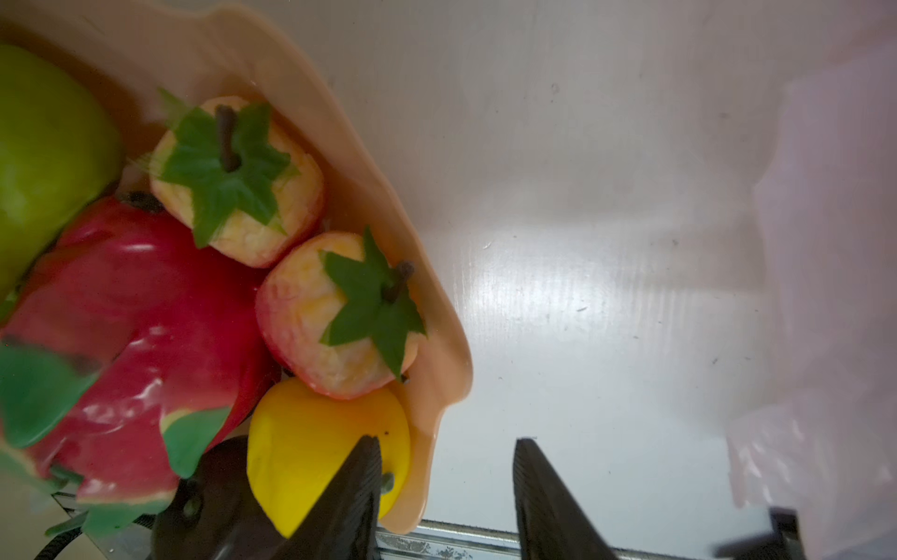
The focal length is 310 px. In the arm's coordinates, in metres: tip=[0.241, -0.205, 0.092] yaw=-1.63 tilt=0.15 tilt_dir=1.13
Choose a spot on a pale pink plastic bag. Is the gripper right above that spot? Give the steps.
Pale pink plastic bag: pixel (811, 448)
Spot straight below the gripper: (468, 311)
Offset right in the picture ≈ 0.185 m
Offset up in the picture ≈ -0.060 m
Picture right, in the arm's axes = (cos(yaw), sin(yaw)) = (cos(-1.63), sin(-1.63)) = (-0.059, -0.998)
Picture up, in the arm's axes = (-sin(yaw), cos(yaw)) = (0.998, -0.059)
Move = offset right × picture right + offset up × picture up = 0.185 × (-0.059, -0.998) + (-0.060) × (0.998, -0.059) = (-0.071, -0.181) m
New position = tip + move = (0.241, -0.205) + (-0.071, -0.181) = (0.170, -0.386) m
Length of the move = √((-0.071)² + (-0.181)²) = 0.194 m
Lined up (within 0.02 m)? 0.194 ≥ 0.02, so no
